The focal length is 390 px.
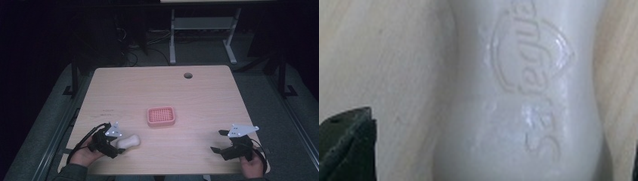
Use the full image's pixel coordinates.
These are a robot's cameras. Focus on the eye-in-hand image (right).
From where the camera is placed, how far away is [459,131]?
107 mm

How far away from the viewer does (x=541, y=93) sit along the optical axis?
10.6 cm

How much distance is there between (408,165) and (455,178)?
34mm

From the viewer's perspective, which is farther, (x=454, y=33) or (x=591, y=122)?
(x=454, y=33)

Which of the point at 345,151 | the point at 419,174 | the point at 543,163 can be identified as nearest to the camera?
the point at 345,151

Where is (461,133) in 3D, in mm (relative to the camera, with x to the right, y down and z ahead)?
(-5, 12, 106)

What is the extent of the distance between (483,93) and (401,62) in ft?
0.157

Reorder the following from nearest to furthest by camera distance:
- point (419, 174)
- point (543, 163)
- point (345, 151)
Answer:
point (345, 151), point (543, 163), point (419, 174)

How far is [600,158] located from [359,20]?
0.324ft

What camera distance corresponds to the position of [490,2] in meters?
0.114

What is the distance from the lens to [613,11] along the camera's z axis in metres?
0.142

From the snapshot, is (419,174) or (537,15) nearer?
(537,15)

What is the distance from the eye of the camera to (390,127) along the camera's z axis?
0.139 m

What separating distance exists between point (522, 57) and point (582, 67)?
17 millimetres

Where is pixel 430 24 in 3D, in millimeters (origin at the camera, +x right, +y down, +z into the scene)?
(-18, -24, 146)

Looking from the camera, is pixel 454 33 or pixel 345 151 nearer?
pixel 345 151

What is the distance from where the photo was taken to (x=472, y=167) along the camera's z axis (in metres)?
0.104

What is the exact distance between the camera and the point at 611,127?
0.437ft

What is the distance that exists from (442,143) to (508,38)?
0.113 ft

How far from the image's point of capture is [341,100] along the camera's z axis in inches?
5.59

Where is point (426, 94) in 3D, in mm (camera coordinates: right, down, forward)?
(-18, 2, 140)

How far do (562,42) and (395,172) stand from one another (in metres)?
0.071

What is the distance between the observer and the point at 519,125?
0.341 feet
